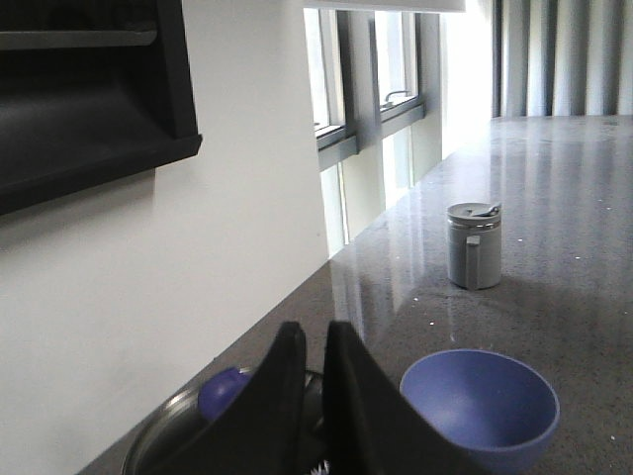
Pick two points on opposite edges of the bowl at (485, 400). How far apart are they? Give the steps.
Actual size ≈ 14.3 cm
Edge pixels: (429, 355), (545, 448)
Apparent size = √((545 - 429)² + (448 - 355)²) = 149 px
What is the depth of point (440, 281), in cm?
82.4
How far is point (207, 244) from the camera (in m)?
0.631
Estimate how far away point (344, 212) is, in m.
1.799
